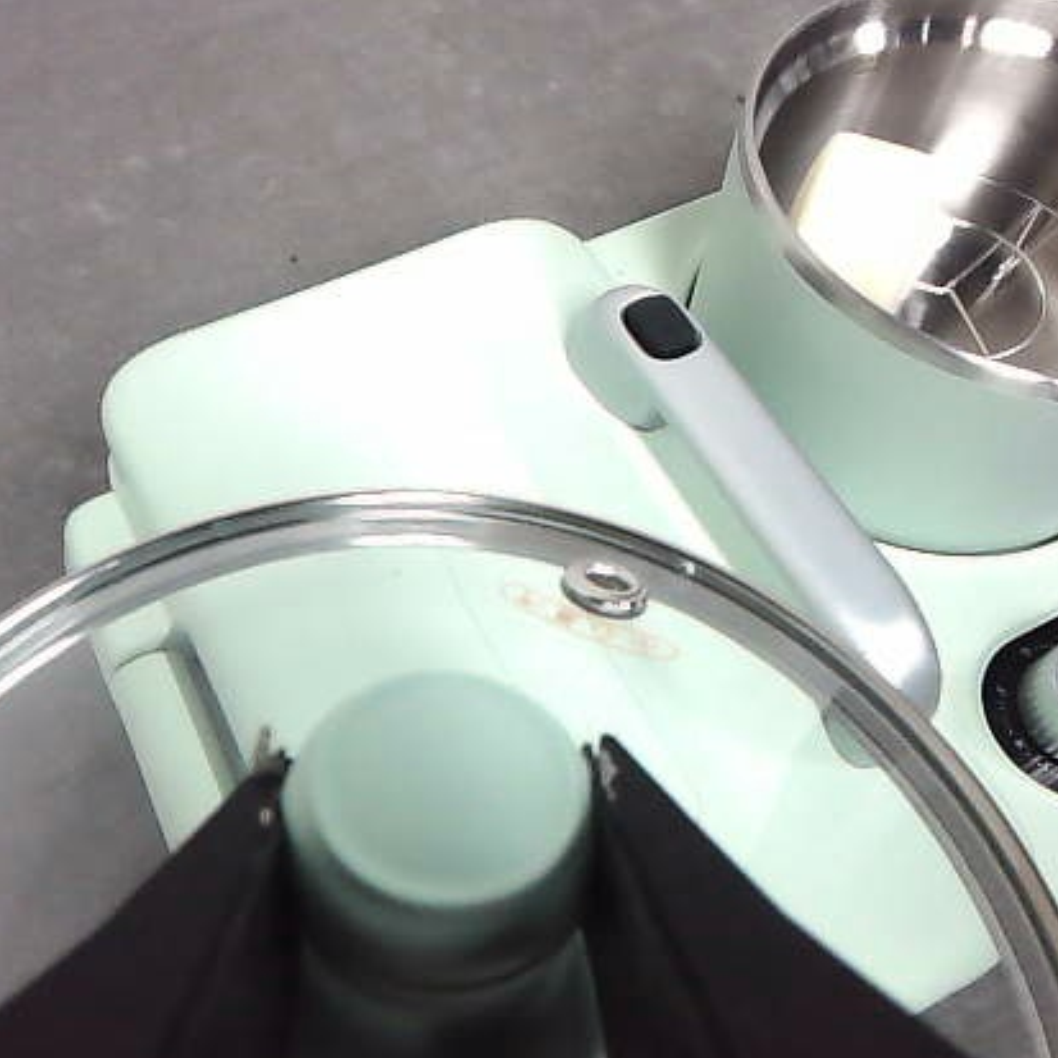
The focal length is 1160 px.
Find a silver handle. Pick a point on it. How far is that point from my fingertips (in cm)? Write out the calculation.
Where the fingertips would meet: pixel (451, 785), depth ≈ 12.3 cm
Silver handle: pixel (641, 352), depth ≈ 31.0 cm
Ahead = object depth - fingertip depth = 31.0 - 12.3 = 18.7 cm
Right of the fingertips ≈ 5.2 cm
Down from the fingertips ≈ -7.1 cm
Total distance = sqrt(ahead^2 + right^2 + down^2) = sqrt(18.7^2 + 5.2^2 + (-7.1)^2) = 20.7 cm
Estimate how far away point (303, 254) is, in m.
0.49
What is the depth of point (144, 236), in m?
0.49
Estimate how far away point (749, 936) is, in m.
0.08
